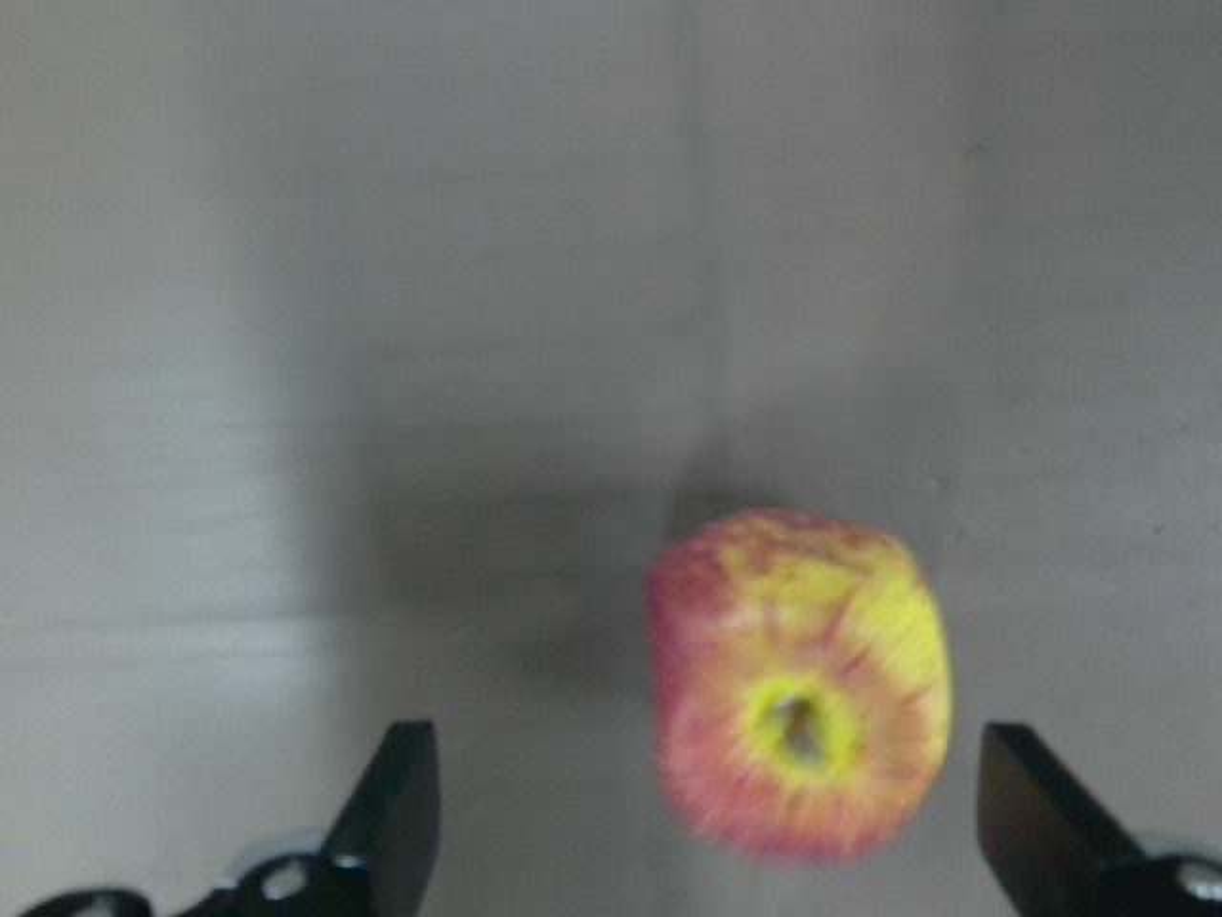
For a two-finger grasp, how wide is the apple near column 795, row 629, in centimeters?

Around 4.4 cm

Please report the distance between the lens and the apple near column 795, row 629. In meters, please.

Around 0.128 m

